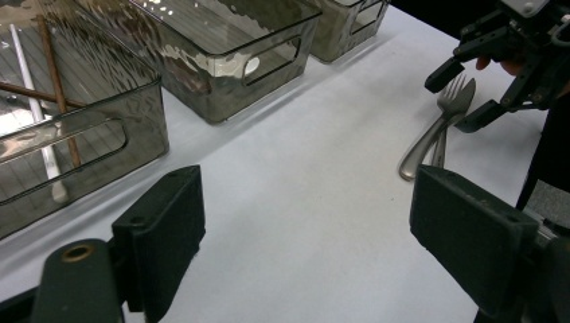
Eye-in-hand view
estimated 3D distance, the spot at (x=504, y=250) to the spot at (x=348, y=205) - 19.0 cm
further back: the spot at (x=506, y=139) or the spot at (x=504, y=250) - the spot at (x=506, y=139)
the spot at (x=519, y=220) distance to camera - 6.4 cm
